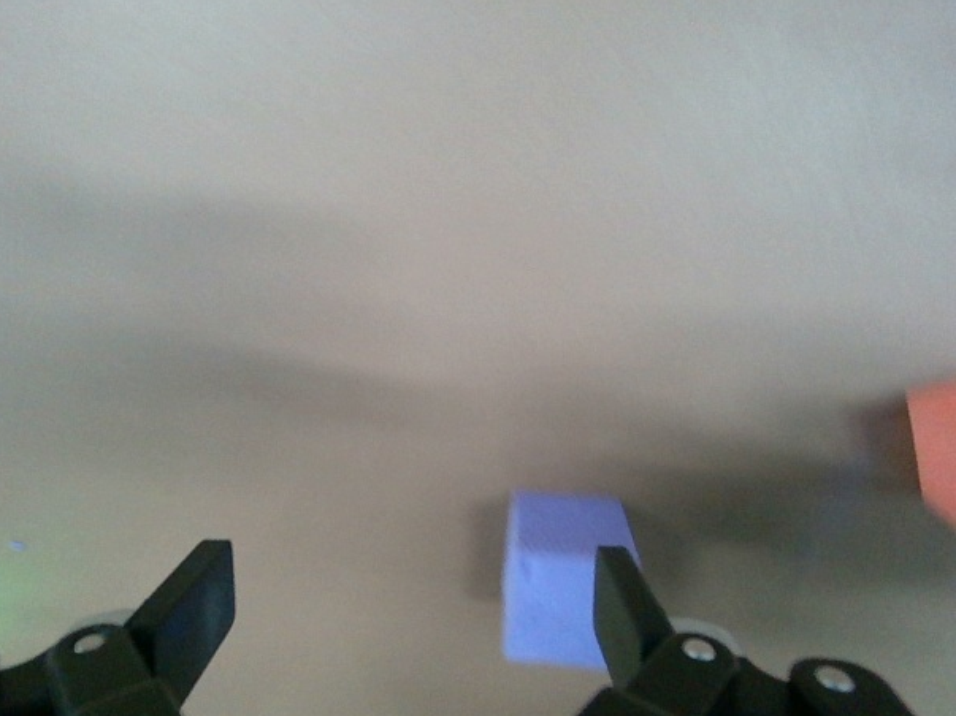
Centering the tool tip on the purple block at pixel (565, 596) calls for a sideways translation of 6.2 centimeters right.
The purple block at pixel (565, 596) sits 28.8 centimeters from the camera.
To be aimed dead at the purple block at pixel (565, 596), I should move in my camera view down.
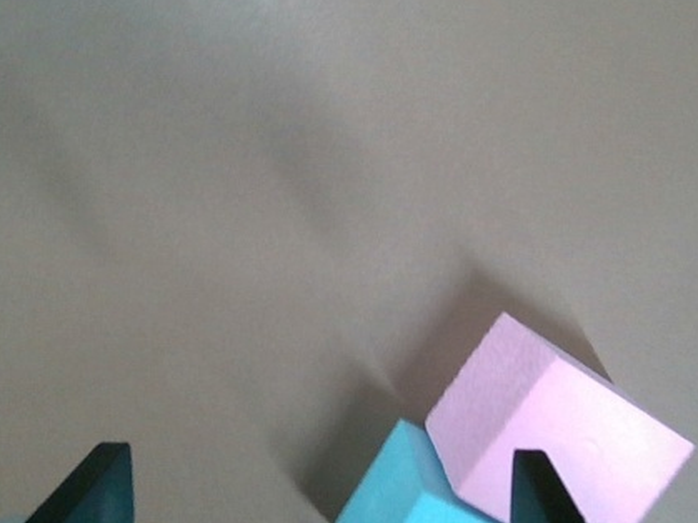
Centering the tool tip on the pink block calls for a sideways translation of 7.7 centimeters right.
The pink block sits 22.1 centimeters from the camera.
